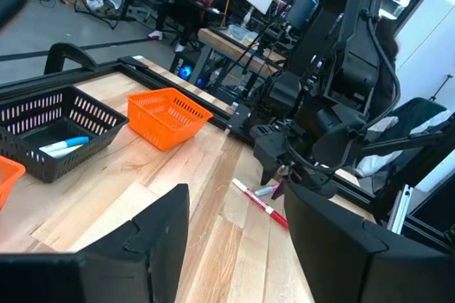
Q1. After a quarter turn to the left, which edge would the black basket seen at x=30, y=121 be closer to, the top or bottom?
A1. Bottom

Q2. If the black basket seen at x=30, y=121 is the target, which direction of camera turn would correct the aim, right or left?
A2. Left

